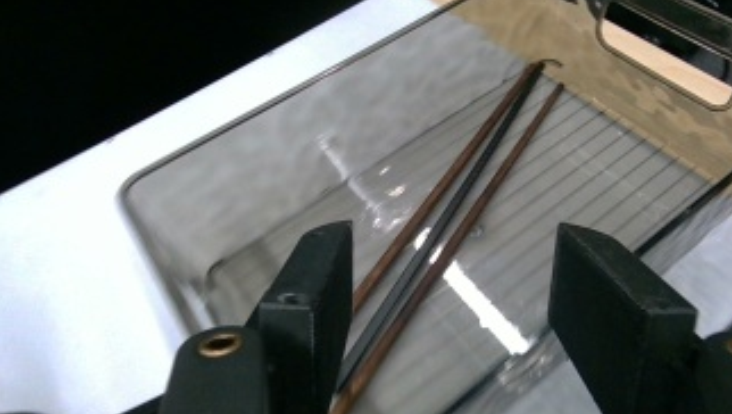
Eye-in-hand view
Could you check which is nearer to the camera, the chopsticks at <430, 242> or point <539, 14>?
The chopsticks at <430, 242>.
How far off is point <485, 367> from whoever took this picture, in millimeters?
~214 mm.
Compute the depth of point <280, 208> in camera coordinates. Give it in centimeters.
~27.4 cm.
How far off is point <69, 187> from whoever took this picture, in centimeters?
~32.9 cm.
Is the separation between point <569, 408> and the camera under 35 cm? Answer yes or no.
Yes.
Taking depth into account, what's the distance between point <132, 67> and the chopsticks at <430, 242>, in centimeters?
~36.0 cm.
